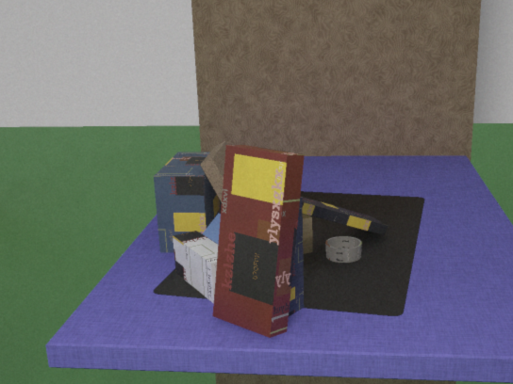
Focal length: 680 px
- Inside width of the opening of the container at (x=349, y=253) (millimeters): 43 mm
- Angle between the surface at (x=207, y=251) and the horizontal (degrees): 0°
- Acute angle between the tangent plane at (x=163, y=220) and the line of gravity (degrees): 0°
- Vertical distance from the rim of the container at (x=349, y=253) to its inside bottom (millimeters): 16 mm
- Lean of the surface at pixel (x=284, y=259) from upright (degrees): 0°
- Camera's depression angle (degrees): 17°
